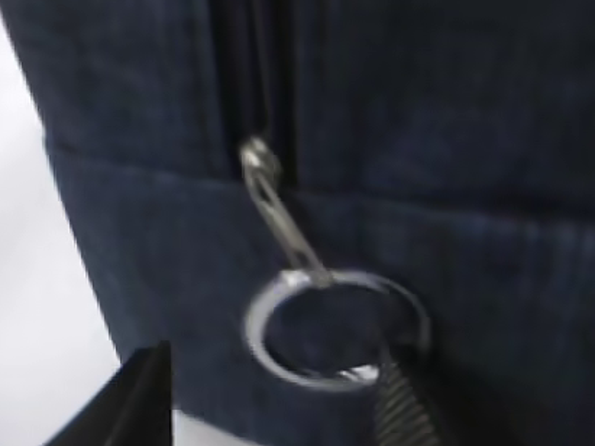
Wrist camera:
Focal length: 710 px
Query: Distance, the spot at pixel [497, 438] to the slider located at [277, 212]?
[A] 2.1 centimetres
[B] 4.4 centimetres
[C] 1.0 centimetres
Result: [B]
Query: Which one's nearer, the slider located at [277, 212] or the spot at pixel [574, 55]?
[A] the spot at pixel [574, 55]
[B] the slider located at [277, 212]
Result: [A]
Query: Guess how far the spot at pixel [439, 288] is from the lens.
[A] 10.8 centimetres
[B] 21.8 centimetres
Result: [A]
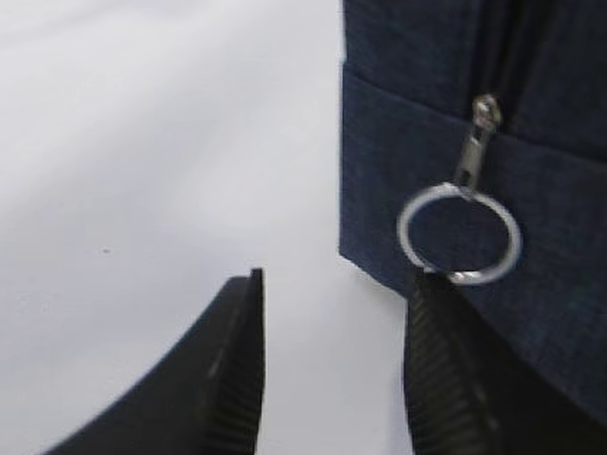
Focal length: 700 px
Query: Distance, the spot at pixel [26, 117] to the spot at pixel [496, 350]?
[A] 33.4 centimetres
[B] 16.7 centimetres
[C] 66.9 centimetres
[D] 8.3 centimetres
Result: [A]
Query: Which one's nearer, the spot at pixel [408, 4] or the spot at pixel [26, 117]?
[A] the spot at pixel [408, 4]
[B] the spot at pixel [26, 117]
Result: [A]
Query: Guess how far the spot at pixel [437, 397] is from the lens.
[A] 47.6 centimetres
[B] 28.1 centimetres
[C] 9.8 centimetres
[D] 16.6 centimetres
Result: [C]
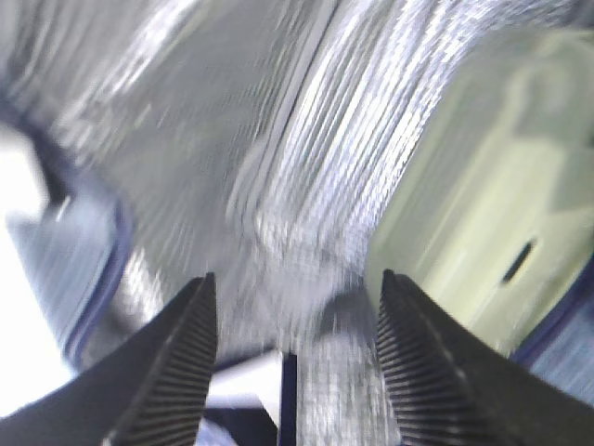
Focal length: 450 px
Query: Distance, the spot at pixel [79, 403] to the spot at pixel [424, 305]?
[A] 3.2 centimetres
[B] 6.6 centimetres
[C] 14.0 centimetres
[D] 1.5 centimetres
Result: [B]
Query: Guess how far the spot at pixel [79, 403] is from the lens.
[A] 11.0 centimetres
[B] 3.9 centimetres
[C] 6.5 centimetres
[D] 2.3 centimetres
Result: [C]
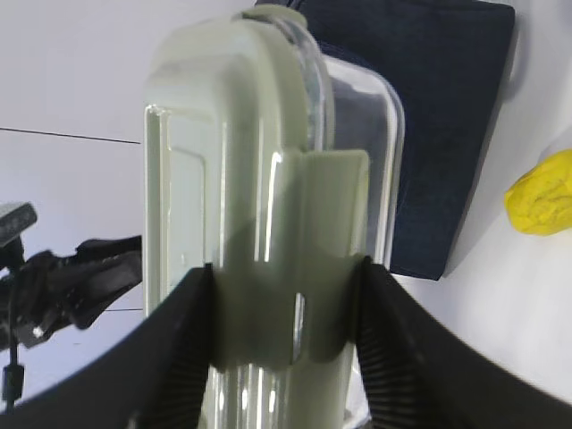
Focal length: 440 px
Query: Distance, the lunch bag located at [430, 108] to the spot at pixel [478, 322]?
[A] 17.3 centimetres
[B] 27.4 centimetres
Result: [A]
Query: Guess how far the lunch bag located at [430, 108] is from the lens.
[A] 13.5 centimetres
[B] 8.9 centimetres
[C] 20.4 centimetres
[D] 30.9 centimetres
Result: [D]
